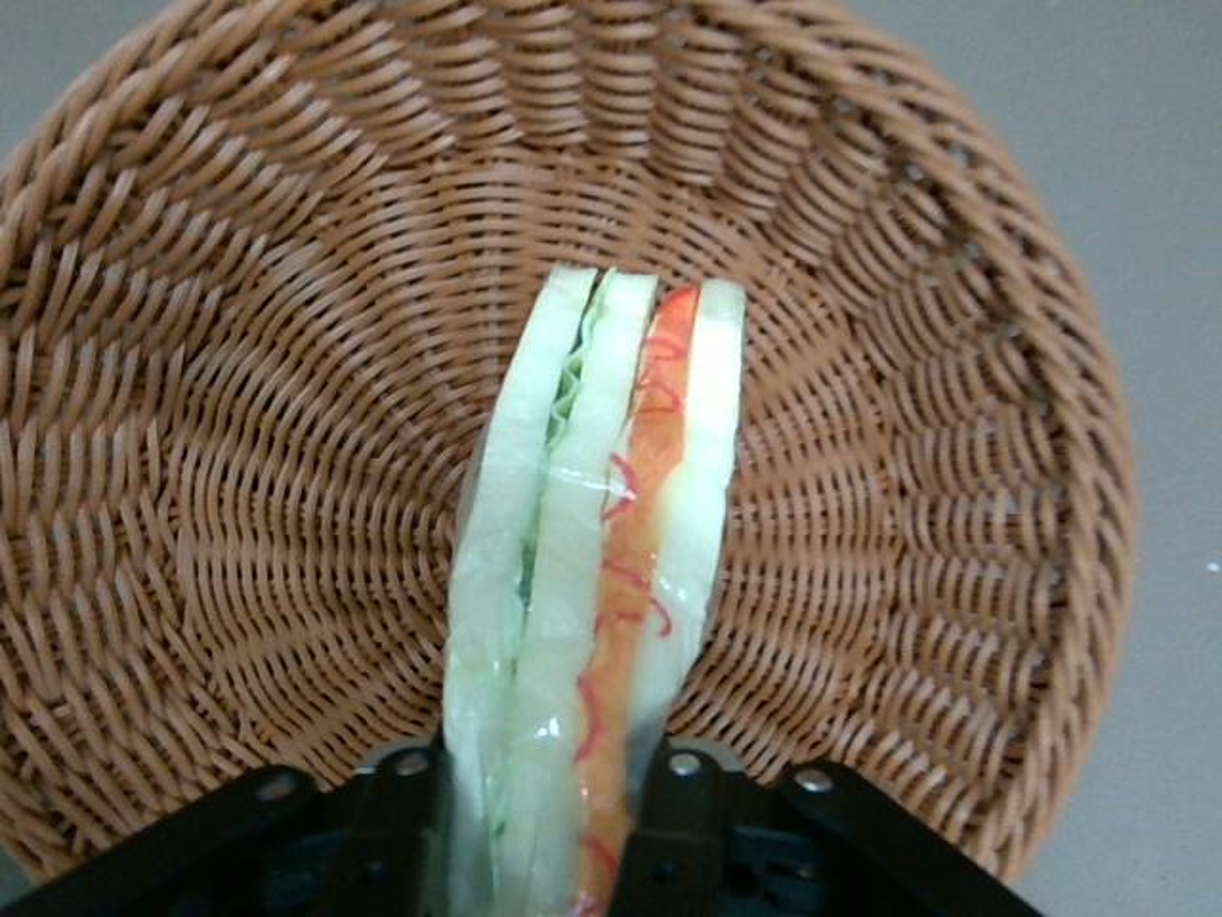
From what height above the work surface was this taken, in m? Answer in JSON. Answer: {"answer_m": 0.224}
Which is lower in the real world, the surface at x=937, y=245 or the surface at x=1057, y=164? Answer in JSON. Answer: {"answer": "surface at x=1057, y=164"}
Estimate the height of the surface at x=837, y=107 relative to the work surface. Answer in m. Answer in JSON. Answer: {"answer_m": 0.046}
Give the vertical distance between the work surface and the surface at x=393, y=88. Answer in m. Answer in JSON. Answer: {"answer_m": 0.031}
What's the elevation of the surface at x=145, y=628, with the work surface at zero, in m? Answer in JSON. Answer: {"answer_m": 0.017}
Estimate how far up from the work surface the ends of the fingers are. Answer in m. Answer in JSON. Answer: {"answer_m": 0.069}
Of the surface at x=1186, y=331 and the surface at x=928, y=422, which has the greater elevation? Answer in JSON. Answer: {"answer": "surface at x=928, y=422"}
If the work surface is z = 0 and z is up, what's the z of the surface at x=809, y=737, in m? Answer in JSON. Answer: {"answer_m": 0.015}
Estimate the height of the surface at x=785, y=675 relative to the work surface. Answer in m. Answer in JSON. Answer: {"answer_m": 0.015}
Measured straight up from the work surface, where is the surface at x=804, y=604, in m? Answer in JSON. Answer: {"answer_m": 0.015}
